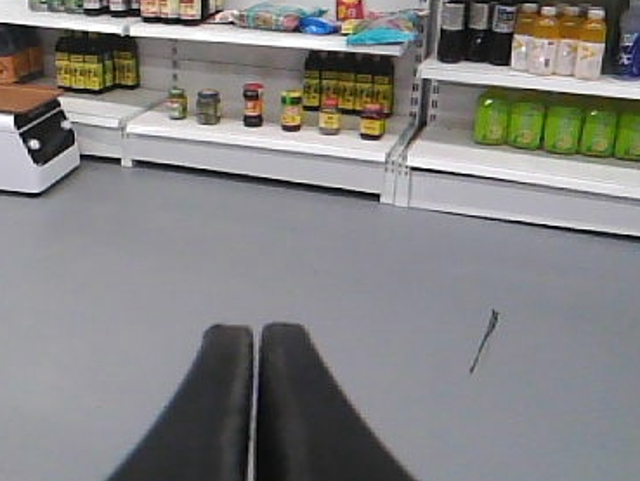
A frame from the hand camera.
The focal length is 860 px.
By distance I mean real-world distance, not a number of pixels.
Point [117, 141] and point [132, 21] sit about 0.40 metres from each other.
Seen from the camera, point [132, 21] lies at a depth of 2.61 metres.
Point [524, 99] appears at a camera distance of 2.54 metres.
Measured from the camera, point [117, 141] is 2.76 metres away.
